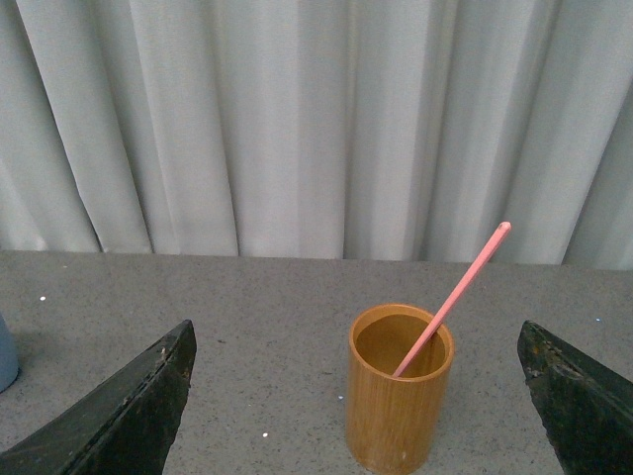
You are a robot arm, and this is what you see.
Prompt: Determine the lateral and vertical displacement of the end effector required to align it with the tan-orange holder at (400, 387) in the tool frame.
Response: right by 2.0 in, then down by 6.4 in

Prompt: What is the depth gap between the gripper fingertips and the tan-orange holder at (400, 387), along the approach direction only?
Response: 4.6 in

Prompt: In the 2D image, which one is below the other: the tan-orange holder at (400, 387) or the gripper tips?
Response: the tan-orange holder at (400, 387)

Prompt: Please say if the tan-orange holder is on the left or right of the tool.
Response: right

